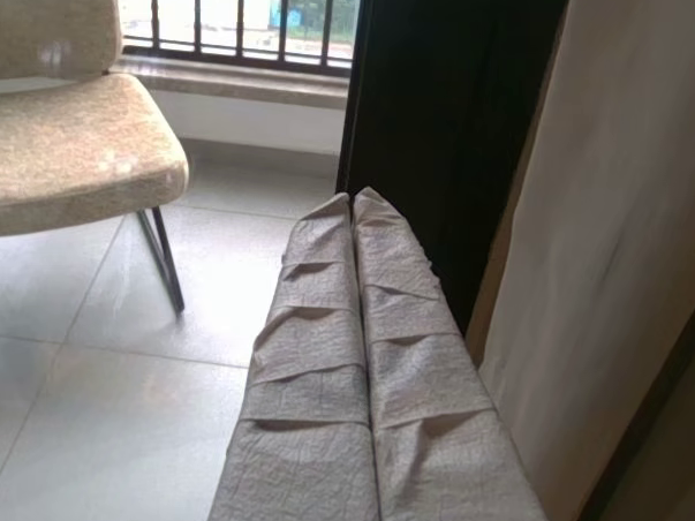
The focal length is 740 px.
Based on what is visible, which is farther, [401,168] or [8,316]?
[8,316]

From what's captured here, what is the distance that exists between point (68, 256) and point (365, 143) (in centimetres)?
148.9

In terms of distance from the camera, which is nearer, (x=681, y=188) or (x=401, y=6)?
(x=681, y=188)

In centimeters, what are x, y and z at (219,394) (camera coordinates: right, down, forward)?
(-27.3, 28.7, 156.4)

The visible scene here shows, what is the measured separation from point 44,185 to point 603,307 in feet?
4.37

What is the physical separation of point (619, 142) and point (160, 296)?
159.6cm

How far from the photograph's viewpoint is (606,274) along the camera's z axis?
0.28 metres

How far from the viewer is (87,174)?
145.5cm

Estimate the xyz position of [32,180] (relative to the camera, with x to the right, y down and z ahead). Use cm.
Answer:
(-61.9, -15.5, 142.1)

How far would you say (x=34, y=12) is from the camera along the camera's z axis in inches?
66.22

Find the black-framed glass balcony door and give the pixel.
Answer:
(459,45)

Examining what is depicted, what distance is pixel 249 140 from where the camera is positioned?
2.19 m

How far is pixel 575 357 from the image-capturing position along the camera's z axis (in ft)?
0.99

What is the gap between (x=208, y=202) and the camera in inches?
80.83

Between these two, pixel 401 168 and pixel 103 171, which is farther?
pixel 103 171

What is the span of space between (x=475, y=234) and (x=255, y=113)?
1682 mm

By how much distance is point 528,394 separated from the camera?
35.8 cm

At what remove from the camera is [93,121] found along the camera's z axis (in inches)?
64.13
